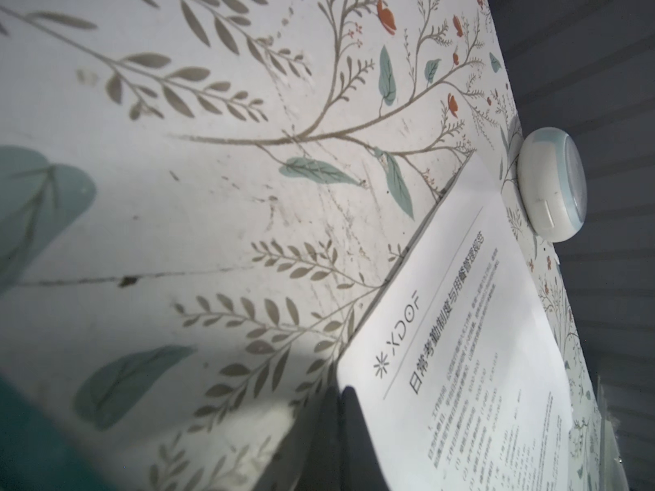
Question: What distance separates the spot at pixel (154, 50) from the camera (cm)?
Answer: 7.6

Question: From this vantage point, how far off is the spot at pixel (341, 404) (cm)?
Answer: 8.4

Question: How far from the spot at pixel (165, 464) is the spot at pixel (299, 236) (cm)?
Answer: 6.7

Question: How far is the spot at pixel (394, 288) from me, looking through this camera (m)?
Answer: 0.127

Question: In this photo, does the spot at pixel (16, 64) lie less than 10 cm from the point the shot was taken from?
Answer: yes

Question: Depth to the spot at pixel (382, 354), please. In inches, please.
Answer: 4.6

